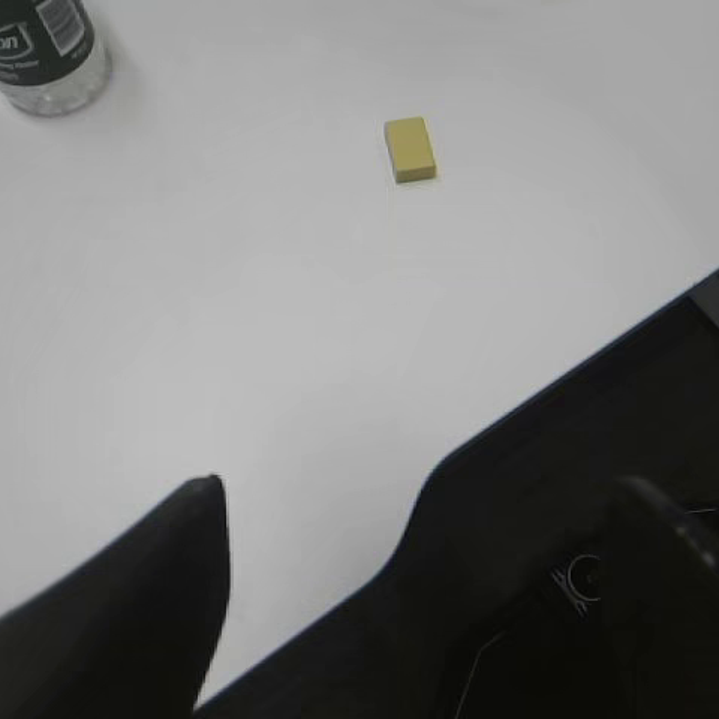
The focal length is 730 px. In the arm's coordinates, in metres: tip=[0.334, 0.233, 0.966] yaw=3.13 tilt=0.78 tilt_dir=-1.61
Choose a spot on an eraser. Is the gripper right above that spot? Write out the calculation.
Eraser: pixel (412, 152)
Where the gripper would land: (382, 639)
Offset right in the picture ≈ 0.008 m
Offset up in the picture ≈ 0.218 m
Picture right, in the arm's axes = (cos(yaw), sin(yaw)) = (cos(3.13), sin(3.13)) = (-1.000, 0.012)
Picture up, in the arm's axes = (-sin(yaw), cos(yaw)) = (-0.012, -1.000)
Move = offset right × picture right + offset up × picture up = 0.008 × (-1.000, 0.012) + 0.218 × (-0.012, -1.000) = (-0.011, -0.218) m
Target = tip + move = (0.334, 0.233) + (-0.011, -0.218) = (0.323, 0.015) m
Length of the move = √((-0.011)² + (-0.218)²) = 0.218 m
Lined up (within 0.02 m)? 0.218 ≥ 0.02, so no
